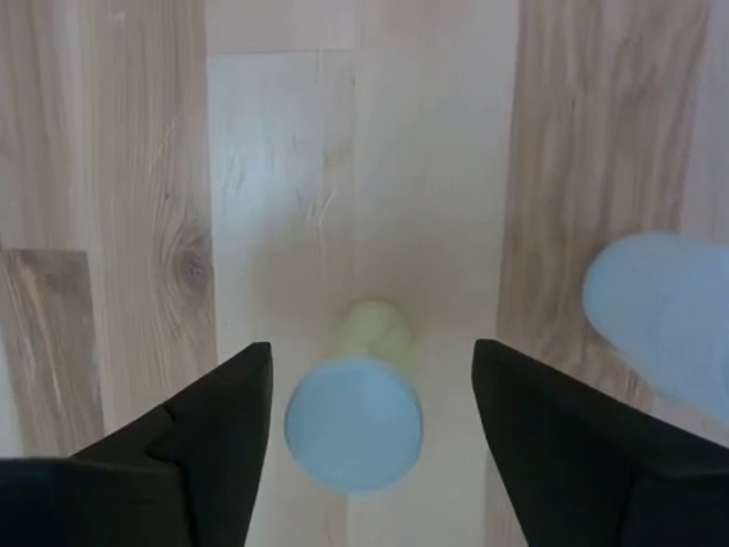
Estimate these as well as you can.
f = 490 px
- If the gripper visits the stubby translucent white bottle at pixel (710, 342) and then comes home, is the homeward part of the trip rightward as seen from the wrist camera?
a: yes b: no
- b
- Suppose a pointer is wrongly resting on the stubby translucent white bottle at pixel (710, 342) instead of the pale blue cap at pixel (354, 411). To fix it, should it slide left or right in the picture?
a: left b: right
- a
